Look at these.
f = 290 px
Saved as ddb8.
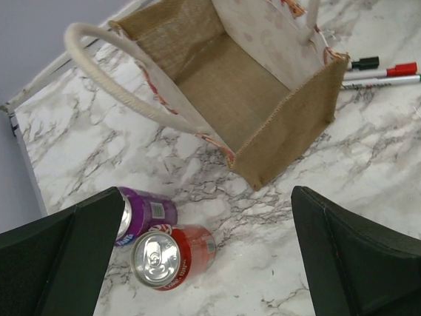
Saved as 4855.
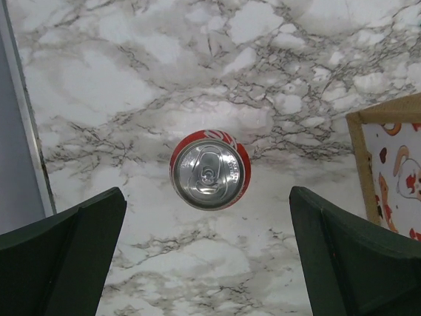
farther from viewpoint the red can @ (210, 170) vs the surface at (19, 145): The surface at (19, 145).
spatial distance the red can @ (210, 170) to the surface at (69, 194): 8.4 inches.
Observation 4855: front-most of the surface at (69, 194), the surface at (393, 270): The surface at (393, 270).
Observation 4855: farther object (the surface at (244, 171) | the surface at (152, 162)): The surface at (152, 162).
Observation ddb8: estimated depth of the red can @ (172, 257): 11.1 inches.
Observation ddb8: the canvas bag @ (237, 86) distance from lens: 16.5 inches.
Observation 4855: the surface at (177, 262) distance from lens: 13.7 inches.
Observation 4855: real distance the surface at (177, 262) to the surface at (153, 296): 2.1 inches.
